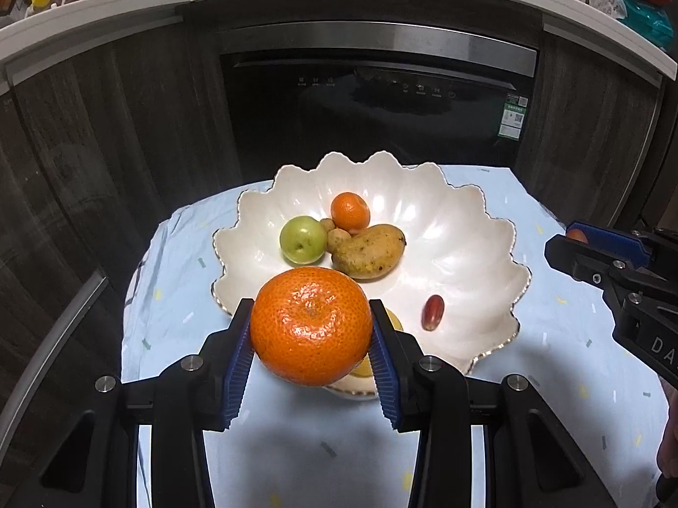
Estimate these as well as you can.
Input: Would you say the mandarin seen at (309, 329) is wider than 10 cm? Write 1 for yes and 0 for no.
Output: 0
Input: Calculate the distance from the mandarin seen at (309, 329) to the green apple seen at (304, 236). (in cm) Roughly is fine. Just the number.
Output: 20
